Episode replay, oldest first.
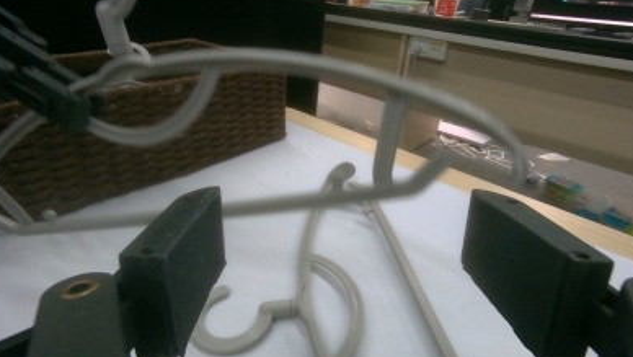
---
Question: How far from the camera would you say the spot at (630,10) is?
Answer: 1.426 m

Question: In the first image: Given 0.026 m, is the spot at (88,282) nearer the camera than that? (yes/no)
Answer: no

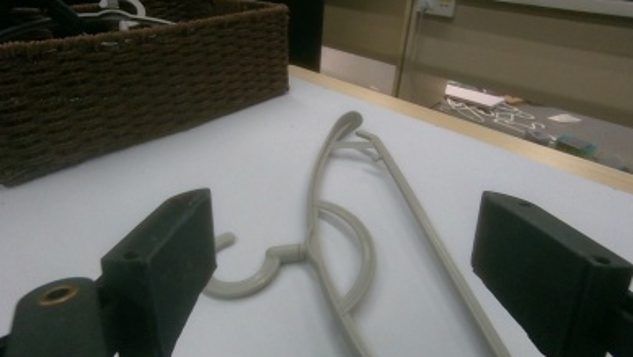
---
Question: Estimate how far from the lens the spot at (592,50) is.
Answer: 1.277 m

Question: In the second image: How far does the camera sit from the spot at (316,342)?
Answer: 0.211 m

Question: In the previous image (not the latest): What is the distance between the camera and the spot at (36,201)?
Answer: 0.342 m

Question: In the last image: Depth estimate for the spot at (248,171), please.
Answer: 0.364 m

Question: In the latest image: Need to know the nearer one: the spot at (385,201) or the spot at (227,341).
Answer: the spot at (227,341)

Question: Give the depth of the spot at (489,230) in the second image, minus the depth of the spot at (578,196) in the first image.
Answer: -1.581 m

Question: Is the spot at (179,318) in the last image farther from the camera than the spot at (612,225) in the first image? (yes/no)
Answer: no

